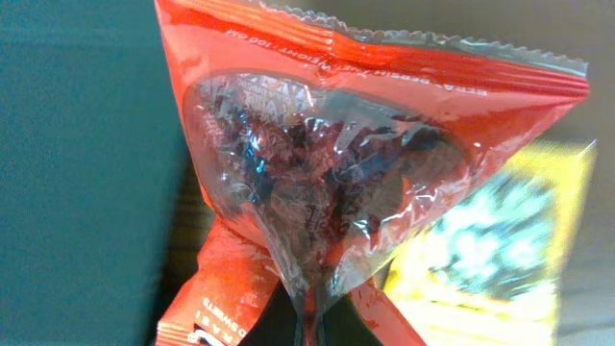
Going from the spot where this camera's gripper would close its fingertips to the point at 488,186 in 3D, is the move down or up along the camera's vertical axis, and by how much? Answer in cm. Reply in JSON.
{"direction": "up", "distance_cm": 2.6}

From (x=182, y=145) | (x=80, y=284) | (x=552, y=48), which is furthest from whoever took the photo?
(x=552, y=48)

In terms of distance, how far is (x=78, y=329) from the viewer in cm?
13.2

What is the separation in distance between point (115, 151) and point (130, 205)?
3.3 cm

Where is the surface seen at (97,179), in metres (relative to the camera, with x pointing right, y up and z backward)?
(-0.107, -0.004, -0.159)

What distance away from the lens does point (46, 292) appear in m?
0.138

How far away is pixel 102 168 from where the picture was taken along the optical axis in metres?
0.162

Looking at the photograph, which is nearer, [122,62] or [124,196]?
[124,196]

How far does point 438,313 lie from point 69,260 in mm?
194

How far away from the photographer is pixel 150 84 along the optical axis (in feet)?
0.602

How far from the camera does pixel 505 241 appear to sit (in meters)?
0.178

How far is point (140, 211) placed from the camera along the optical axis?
0.501ft

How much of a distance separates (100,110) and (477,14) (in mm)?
236

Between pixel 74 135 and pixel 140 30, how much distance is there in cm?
7.8

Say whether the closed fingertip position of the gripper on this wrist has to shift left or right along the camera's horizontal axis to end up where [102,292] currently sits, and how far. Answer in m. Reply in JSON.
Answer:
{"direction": "left", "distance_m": 0.090}

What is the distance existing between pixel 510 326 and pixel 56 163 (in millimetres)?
267

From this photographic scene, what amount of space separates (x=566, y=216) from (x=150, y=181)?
0.772ft

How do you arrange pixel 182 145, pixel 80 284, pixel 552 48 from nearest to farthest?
pixel 80 284 → pixel 182 145 → pixel 552 48

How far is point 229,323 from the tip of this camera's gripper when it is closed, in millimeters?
36

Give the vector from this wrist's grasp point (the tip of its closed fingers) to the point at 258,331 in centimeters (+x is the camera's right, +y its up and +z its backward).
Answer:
(-0.9, 0.4, 3.5)

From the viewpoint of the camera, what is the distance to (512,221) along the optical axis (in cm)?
17.8

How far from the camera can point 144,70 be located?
187 mm

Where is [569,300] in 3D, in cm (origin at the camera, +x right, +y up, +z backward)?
(17.7, -8.6, -20.7)

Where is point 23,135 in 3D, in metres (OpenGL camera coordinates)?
(-0.154, 0.020, -0.169)

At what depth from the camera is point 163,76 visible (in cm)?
18.6

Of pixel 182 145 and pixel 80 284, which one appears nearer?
pixel 80 284
